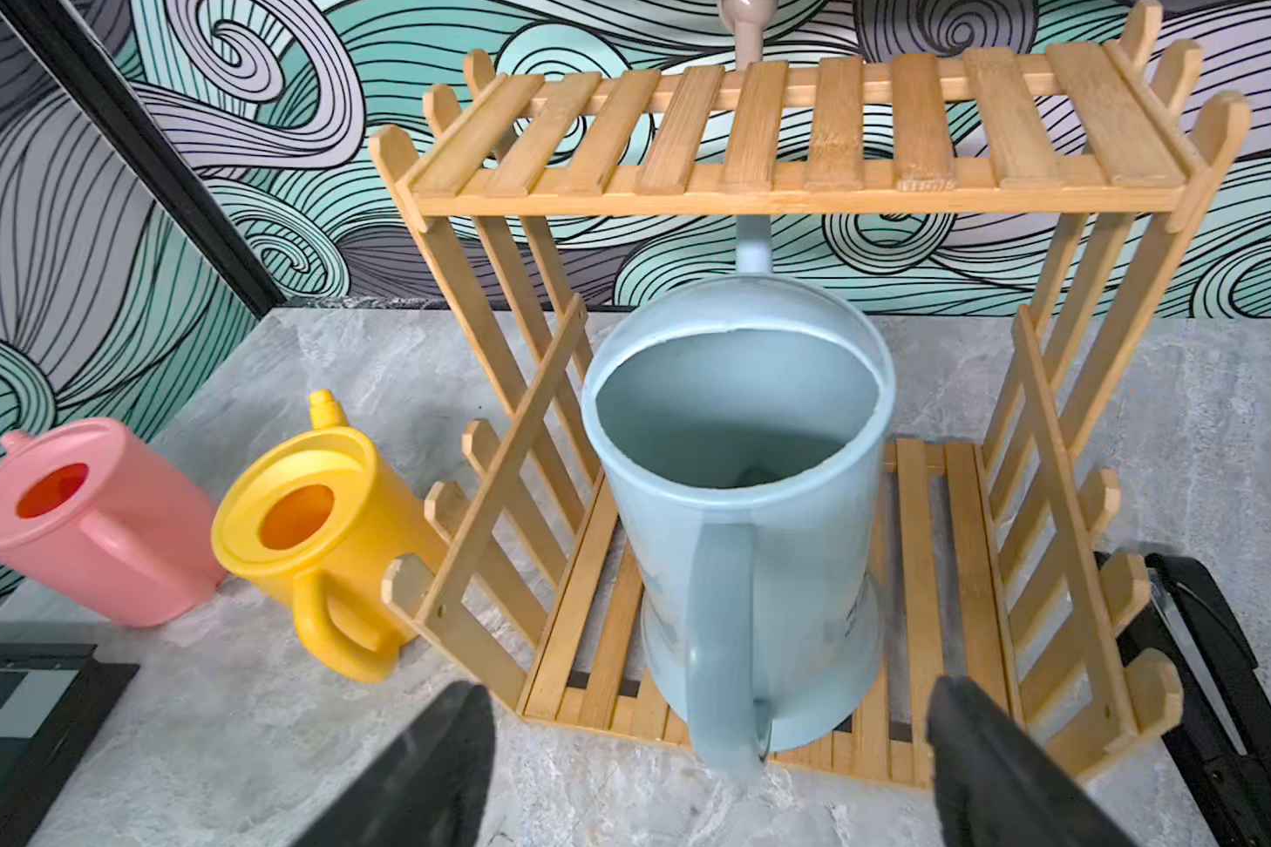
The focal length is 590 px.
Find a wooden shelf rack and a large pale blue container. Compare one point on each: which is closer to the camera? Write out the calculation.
Wooden shelf rack: pixel (838, 138), depth ≈ 22.3 cm
Large pale blue container: pixel (743, 493), depth ≈ 19.5 cm
Depths: 19.5 < 22.3
Closer to the camera: large pale blue container
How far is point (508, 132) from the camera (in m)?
0.288
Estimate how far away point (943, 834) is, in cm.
9.0
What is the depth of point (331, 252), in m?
0.669
